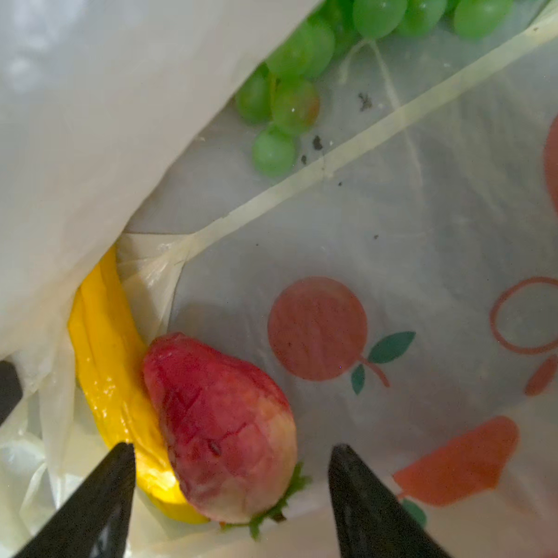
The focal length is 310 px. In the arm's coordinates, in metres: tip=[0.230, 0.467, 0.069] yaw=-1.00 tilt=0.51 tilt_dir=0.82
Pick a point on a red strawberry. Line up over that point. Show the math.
Red strawberry: pixel (220, 403)
Spot straight below the gripper: (232, 447)
Gap right in the image ≈ -0.005 m
Gap up in the image ≈ 0.013 m
Image right, in the arm's axes = (cos(yaw), sin(yaw)) = (cos(-1.00), sin(-1.00)) = (0.540, -0.841)
Image up, in the arm's axes = (-sin(yaw), cos(yaw)) = (0.841, 0.540)
Move = gap right × image right + gap up × image up = -0.005 × (0.540, -0.841) + 0.013 × (0.841, 0.540) = (0.008, 0.011) m
New position = tip + move = (0.230, 0.467) + (0.008, 0.011) = (0.238, 0.478) m
Length of the move = √(0.008² + 0.011²) = 0.014 m
Lined up already (within 0.02 m)? 0.014 < 0.02, so yes
